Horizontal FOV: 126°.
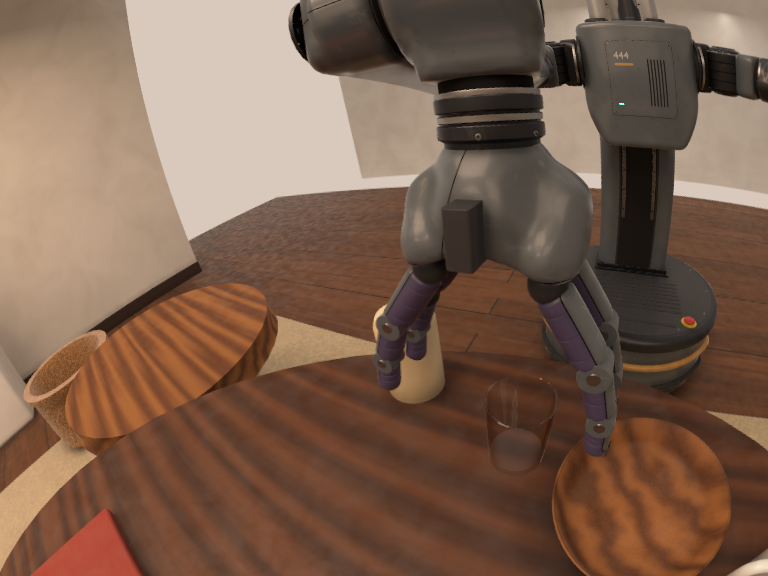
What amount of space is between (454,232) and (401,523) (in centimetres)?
28.5

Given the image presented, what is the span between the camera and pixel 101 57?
5.119ft

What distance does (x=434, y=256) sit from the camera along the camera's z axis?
0.611 ft

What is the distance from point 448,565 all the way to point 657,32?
0.976 meters

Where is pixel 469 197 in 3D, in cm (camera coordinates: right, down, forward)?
(4.0, -4.2, 15.6)

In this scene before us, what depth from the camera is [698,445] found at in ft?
0.704

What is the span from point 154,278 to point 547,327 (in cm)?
266.0

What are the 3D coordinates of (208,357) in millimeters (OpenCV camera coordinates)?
(-374, 148, 669)

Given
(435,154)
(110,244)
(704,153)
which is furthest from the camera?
(435,154)

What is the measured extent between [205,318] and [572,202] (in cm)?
89.7

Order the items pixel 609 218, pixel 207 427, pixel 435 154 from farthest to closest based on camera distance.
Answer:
pixel 435 154 > pixel 609 218 > pixel 207 427

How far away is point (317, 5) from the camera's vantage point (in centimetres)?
13.9

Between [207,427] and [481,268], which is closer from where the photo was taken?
[207,427]

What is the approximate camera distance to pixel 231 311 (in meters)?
0.839

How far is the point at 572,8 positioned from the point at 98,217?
4359mm

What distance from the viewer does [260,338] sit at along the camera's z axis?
721mm

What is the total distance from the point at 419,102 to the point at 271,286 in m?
2.866

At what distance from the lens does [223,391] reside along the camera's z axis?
1.681 feet

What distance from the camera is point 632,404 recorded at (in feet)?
1.072

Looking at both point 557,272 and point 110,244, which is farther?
point 110,244

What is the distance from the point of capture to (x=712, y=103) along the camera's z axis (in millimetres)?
1837

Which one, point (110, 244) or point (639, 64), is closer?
point (639, 64)

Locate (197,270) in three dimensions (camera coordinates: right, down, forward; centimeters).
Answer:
(-154.4, -14.5, 260.3)
